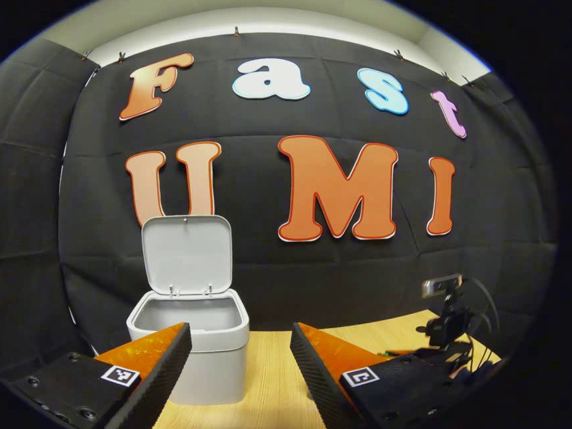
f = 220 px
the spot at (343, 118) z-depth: 0.595 metres.
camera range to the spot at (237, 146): 0.580 metres.
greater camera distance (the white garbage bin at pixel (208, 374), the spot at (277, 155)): The spot at (277, 155).
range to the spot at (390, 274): 0.645 metres.
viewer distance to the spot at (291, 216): 0.596 metres.
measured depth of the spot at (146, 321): 0.319 metres.
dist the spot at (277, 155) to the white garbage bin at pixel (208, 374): 0.629 metres.
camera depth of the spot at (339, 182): 0.593 metres.
